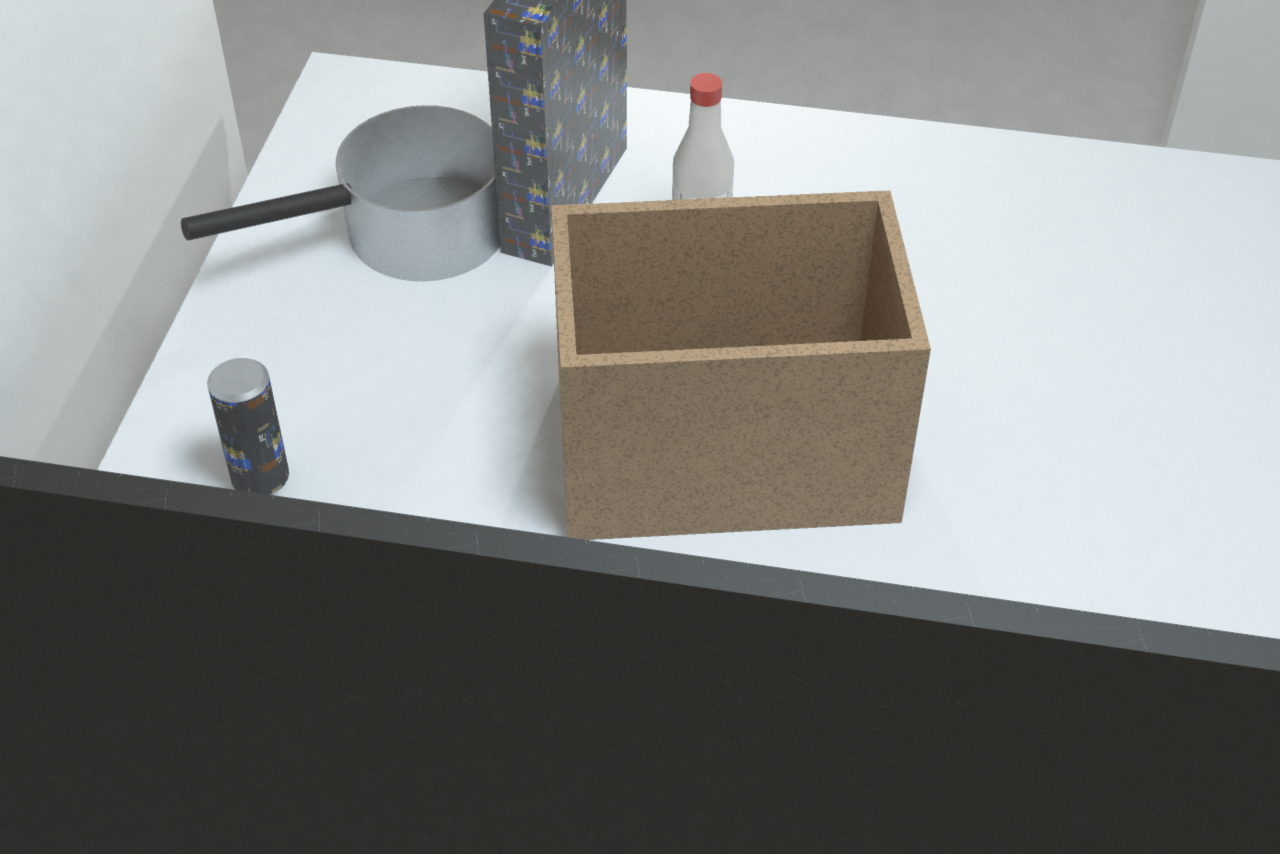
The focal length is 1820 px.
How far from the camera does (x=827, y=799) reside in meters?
1.050

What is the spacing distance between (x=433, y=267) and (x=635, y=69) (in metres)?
1.720

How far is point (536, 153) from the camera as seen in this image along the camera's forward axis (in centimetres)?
175.9

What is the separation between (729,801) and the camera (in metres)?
1.071

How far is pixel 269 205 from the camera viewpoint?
69.31 inches

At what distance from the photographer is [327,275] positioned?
1854 mm

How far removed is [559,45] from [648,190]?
0.903 feet

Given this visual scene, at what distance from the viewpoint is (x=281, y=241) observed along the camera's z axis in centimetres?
188.9

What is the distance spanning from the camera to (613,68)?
1.874 m

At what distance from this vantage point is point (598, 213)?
5.199 ft

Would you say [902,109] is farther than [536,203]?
Yes

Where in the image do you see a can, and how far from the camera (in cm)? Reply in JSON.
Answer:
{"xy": [248, 425], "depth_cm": 157.7}

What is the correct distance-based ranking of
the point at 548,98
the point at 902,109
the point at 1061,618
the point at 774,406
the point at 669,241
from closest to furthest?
the point at 1061,618, the point at 774,406, the point at 669,241, the point at 548,98, the point at 902,109

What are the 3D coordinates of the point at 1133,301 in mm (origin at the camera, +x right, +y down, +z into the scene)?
(497, -126, 1830)

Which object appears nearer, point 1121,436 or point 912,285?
point 912,285

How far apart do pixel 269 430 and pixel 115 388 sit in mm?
454

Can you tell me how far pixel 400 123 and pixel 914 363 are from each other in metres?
0.685

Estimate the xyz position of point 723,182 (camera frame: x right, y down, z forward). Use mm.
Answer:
(81, -236, 1752)
